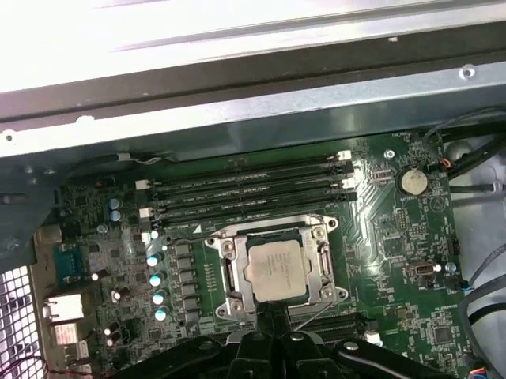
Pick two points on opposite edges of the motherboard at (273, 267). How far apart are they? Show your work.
Actual size: about 30.2 cm
Edge pixels: (59, 286), (458, 252)
Size in the image = sqrt((458 - 59)^2 + (286 - 252)^2) = 400 px
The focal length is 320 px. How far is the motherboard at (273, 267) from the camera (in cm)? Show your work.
Depth = focal length * actual size / size in the image = 320 * 30.2 / 400 = 24.2 cm
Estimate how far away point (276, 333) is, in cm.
11.8
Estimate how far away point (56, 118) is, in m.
0.09
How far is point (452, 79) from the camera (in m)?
0.09
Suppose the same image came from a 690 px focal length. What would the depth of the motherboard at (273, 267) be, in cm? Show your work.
Depth = focal length * actual size / size in the image = 690 * 30.2 / 400 = 52.1 cm
